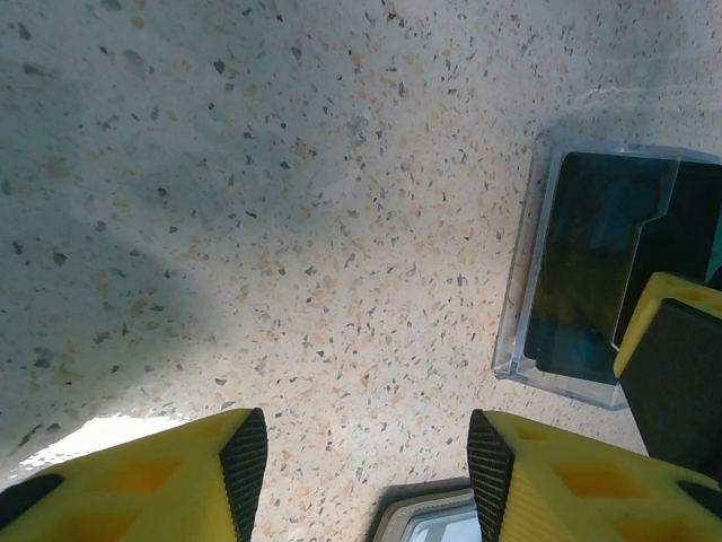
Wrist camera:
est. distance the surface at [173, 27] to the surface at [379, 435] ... 14 centimetres.
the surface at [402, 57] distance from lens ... 12 centimetres.
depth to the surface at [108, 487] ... 6 centimetres.
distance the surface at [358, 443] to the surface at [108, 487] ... 10 centimetres.
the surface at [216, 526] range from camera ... 7 centimetres.
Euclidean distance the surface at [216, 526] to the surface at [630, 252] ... 17 centimetres.
